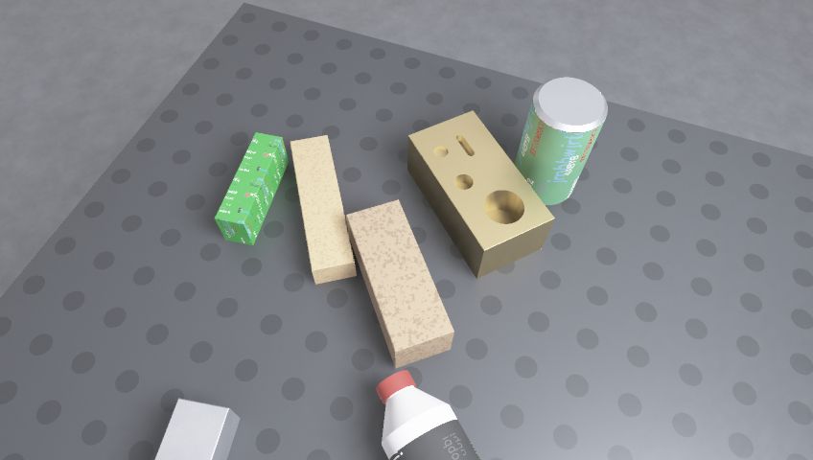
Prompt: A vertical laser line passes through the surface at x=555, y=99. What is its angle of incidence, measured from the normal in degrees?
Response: 0

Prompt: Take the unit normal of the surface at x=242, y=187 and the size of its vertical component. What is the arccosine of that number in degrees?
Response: 0

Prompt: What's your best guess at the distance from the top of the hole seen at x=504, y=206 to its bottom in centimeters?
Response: 3.4

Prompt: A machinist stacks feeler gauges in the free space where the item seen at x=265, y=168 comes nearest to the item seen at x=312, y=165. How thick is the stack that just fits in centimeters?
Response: 0.6

